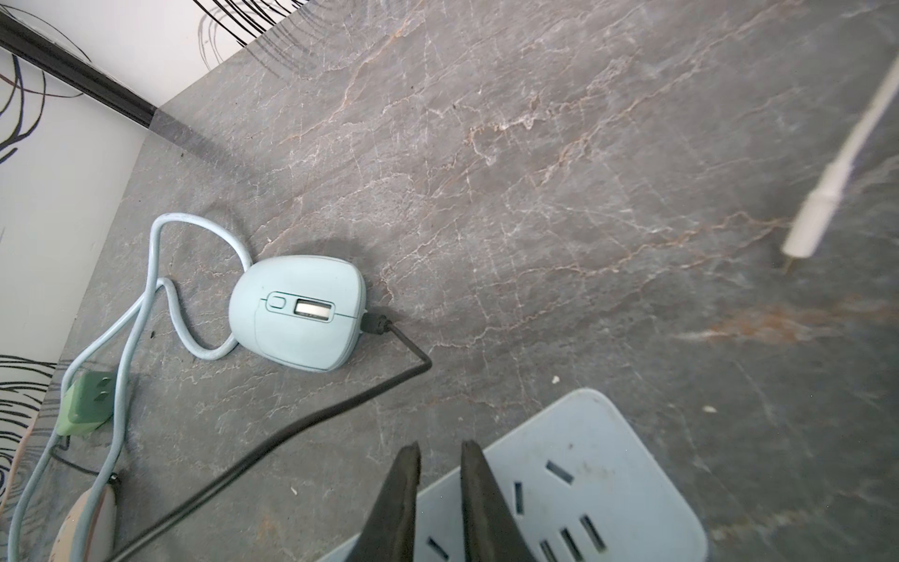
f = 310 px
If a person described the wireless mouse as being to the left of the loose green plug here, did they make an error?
yes
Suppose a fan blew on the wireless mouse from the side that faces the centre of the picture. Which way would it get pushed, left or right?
left
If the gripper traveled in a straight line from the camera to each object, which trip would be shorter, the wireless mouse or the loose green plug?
the wireless mouse
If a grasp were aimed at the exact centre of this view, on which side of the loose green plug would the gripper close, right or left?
right
